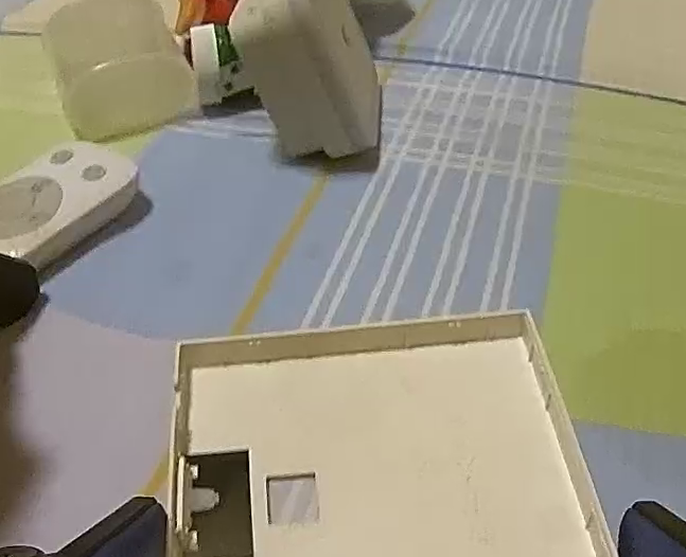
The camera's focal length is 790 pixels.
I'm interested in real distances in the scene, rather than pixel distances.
The estimated distance from point (283, 131) to point (209, 263) is 6cm.
The estimated distance from point (384, 215) to point (610, 424) is 10cm.
The estimated distance from point (590, 74) to point (152, 317) is 21cm.
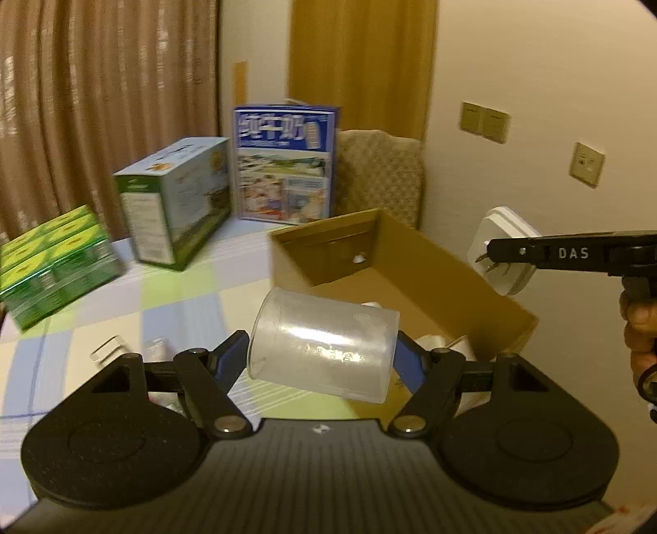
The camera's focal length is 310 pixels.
The estimated distance from point (515, 228) to point (584, 240) is 9cm.
The estimated distance from point (237, 151) to point (122, 131) is 93cm.
The estimated distance from point (366, 327) to point (170, 343) is 39cm.
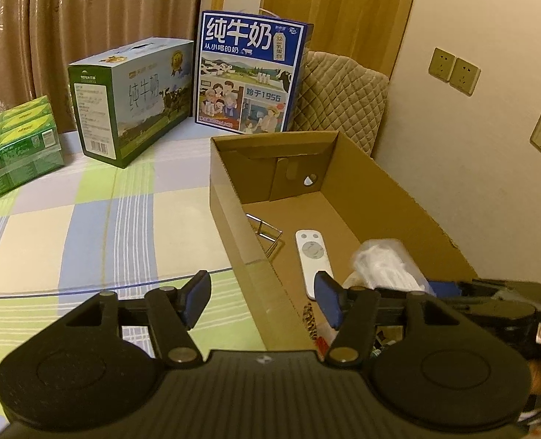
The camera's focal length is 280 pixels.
The estimated distance from point (363, 80) to point (257, 338) is 73cm.
The estimated distance from point (281, 173) to point (65, 261) is 36cm.
The estimated distance from point (347, 12) to point (235, 265) is 72cm.
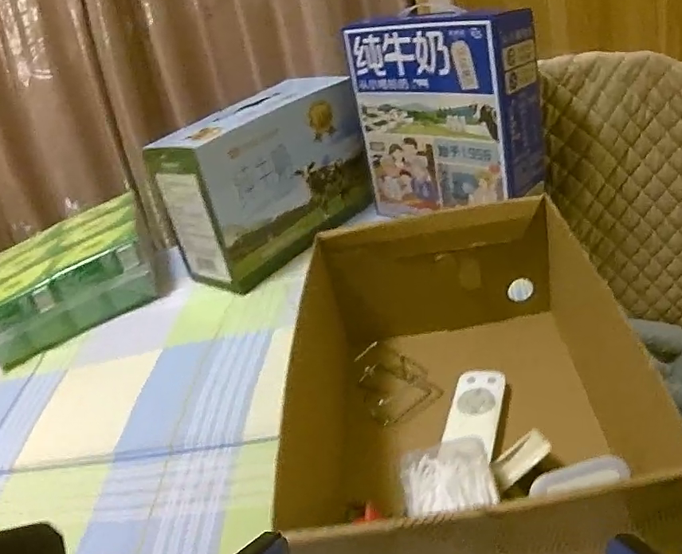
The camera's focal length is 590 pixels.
The estimated distance from point (485, 142) to point (313, 306) is 33cm.
The estimated distance from point (105, 5) to point (422, 79) is 119cm.
The estimated distance from point (521, 203) to point (371, 28) is 34cm.
